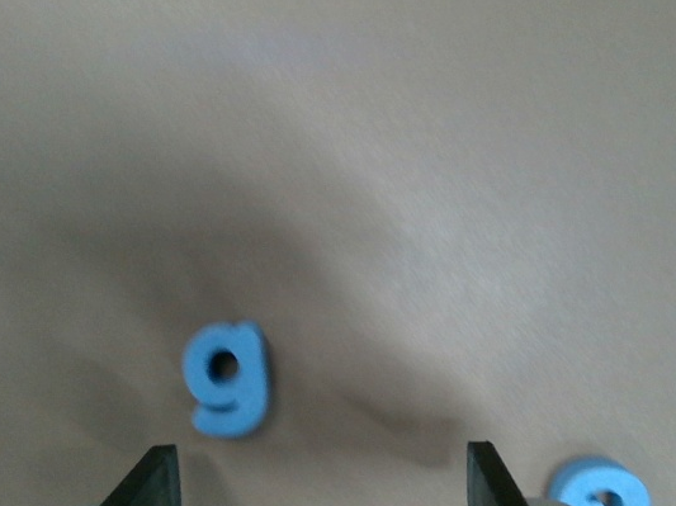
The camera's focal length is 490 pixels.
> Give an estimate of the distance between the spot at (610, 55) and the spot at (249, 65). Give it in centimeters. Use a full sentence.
Measured point to point, the spot at (610, 55) and the spot at (249, 65) are 11.2 centimetres apart.
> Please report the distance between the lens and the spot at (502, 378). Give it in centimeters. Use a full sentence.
The distance from the camera to the spot at (502, 378) is 15.6 centimetres.
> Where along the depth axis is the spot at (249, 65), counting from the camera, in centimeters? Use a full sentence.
In this image, the depth of the spot at (249, 65) is roughly 15.0 centimetres.
